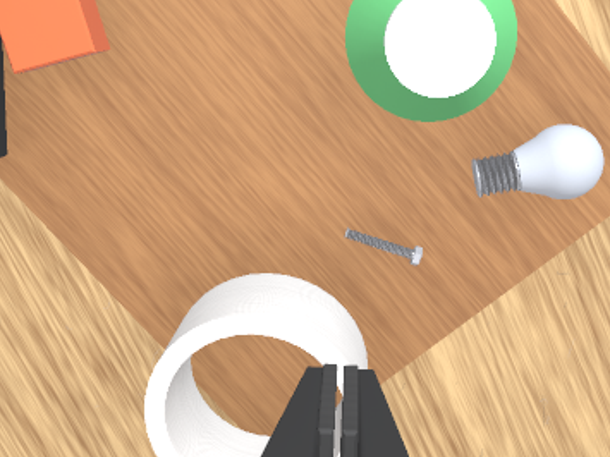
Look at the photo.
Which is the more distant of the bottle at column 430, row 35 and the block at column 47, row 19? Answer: It's the block.
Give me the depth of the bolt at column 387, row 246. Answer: 33.3 cm, roughly.
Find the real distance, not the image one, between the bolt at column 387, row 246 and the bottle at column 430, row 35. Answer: The distance is about 14.4 cm.
